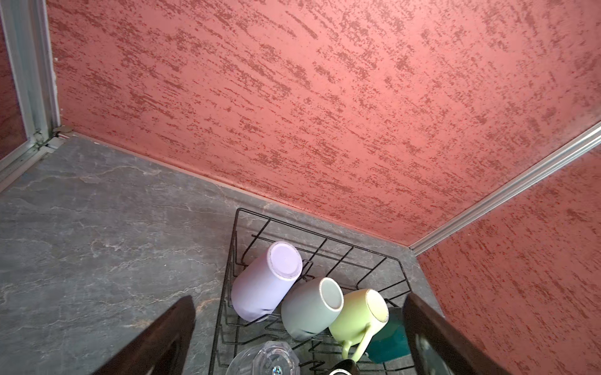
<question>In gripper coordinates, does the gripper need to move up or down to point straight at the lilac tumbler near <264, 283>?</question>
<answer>Down.</answer>
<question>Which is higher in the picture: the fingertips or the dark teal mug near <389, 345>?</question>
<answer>The fingertips.</answer>
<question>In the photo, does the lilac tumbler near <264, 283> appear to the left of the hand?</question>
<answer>Yes.</answer>
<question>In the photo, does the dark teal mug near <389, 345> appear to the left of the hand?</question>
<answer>No.</answer>
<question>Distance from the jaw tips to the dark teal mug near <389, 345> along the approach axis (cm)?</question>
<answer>17.6 centimeters.</answer>
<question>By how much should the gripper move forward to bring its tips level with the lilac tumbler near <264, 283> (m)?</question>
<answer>0.157 meters.</answer>
